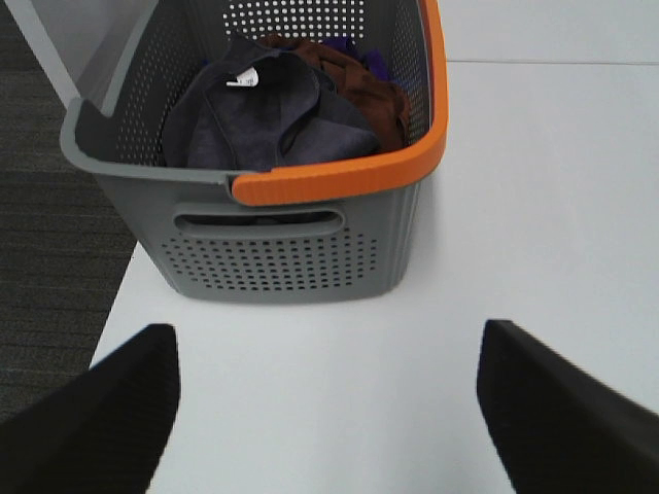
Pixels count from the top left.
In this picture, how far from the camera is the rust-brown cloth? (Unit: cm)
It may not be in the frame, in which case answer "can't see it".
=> ~52.9 cm
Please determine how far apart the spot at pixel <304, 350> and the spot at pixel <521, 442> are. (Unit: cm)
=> ~35.7 cm
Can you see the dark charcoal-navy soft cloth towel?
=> Yes
